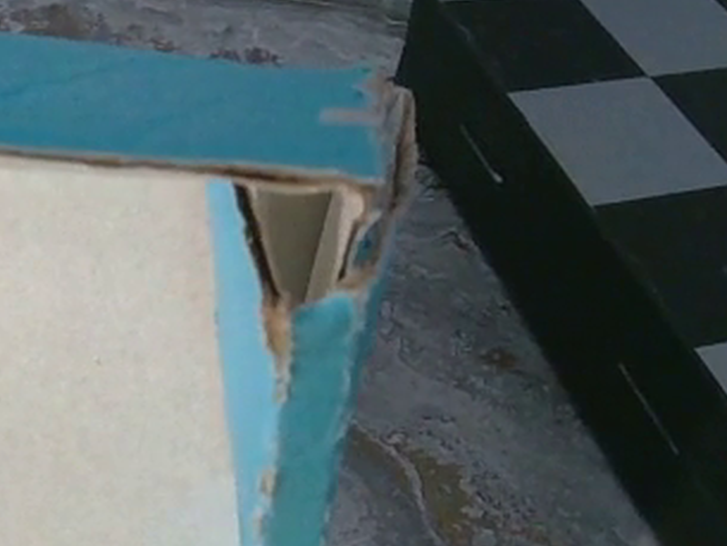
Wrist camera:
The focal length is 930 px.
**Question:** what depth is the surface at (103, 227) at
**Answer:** About 0.070 meters.

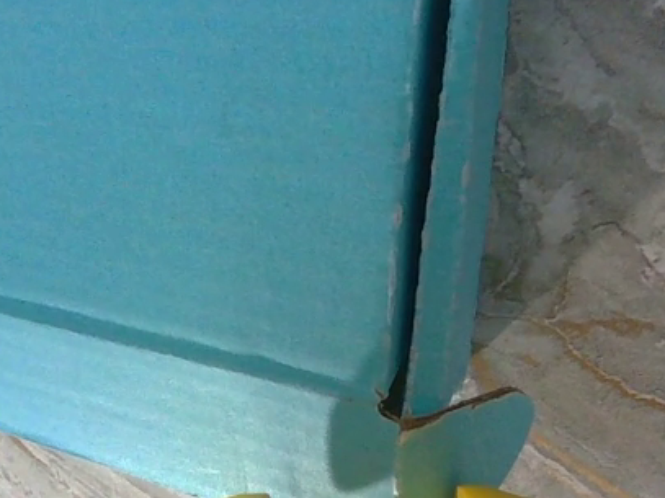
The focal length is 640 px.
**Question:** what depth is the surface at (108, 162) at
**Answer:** About 0.109 meters.

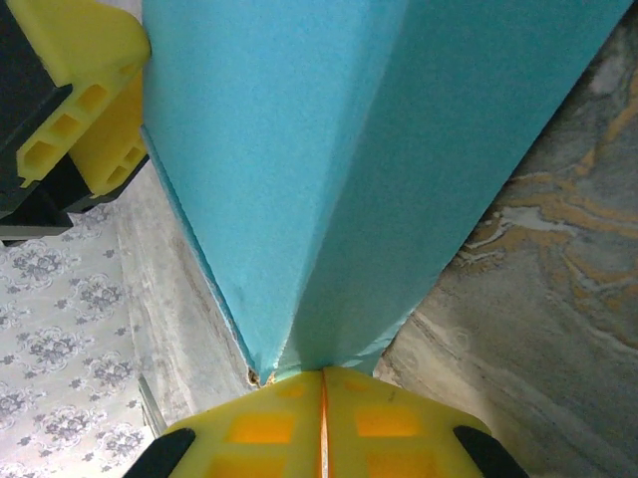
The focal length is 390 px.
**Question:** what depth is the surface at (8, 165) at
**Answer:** About 0.115 meters.

